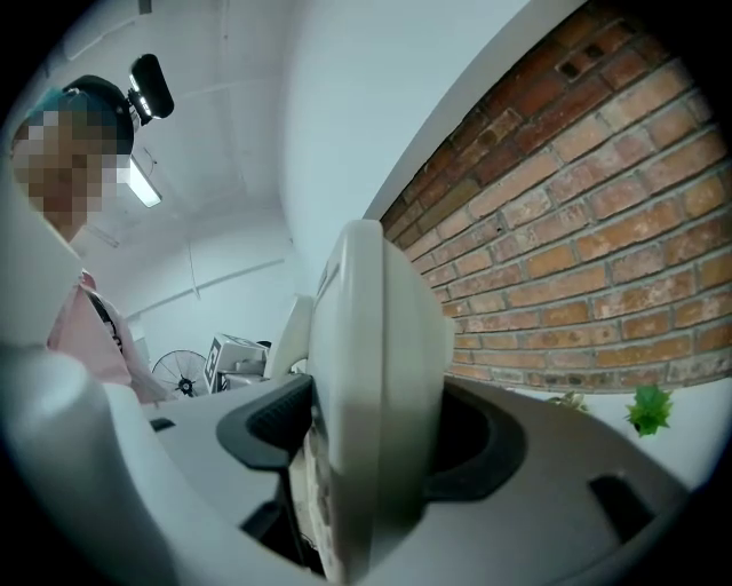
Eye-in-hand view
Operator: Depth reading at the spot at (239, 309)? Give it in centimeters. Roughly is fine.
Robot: About 182 centimeters.
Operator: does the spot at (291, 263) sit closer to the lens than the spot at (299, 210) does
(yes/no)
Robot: No.
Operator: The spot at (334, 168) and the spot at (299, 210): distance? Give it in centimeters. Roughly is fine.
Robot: About 91 centimeters.
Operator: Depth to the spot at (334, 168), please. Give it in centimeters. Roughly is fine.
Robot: About 60 centimeters.
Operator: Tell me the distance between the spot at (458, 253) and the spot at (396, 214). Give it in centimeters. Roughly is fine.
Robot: About 28 centimeters.
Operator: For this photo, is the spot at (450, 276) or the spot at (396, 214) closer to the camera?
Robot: The spot at (450, 276).
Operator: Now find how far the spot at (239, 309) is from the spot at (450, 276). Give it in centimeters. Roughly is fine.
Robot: About 223 centimeters.
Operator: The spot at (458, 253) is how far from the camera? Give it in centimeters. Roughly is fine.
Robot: About 44 centimeters.
